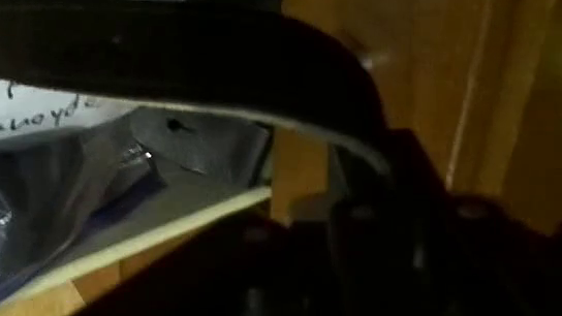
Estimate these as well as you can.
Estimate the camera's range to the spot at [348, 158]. 153 millimetres.
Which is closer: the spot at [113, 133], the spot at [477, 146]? I'd say the spot at [477, 146].
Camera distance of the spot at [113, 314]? I'd say 103 millimetres.
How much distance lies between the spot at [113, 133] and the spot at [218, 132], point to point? I get 62 millimetres.
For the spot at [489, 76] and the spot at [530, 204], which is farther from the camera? That's the spot at [530, 204].
